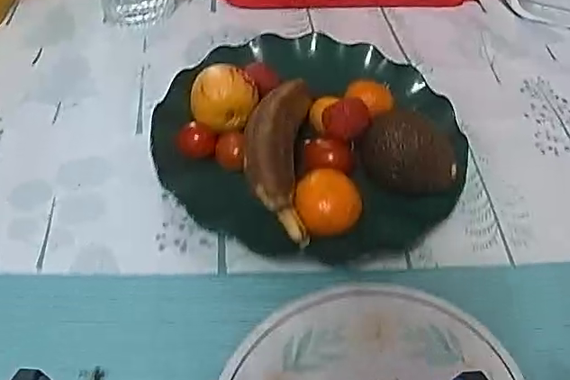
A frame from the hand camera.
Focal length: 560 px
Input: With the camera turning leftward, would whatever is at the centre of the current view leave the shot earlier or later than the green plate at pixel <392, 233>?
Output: Later
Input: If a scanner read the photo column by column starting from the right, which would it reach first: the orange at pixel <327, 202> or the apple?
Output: The orange
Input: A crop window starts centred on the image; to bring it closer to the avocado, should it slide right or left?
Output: Right
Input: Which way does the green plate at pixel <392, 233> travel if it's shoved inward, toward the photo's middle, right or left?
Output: Left
